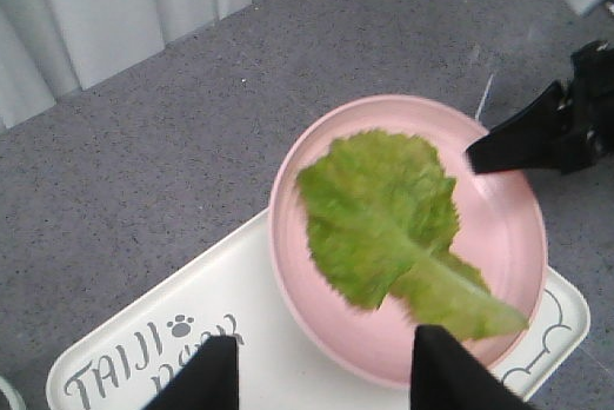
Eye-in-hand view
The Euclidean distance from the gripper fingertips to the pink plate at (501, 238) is 34.2 cm.
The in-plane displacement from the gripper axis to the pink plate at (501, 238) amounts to 14.0 cm to the right and 9.9 cm down.
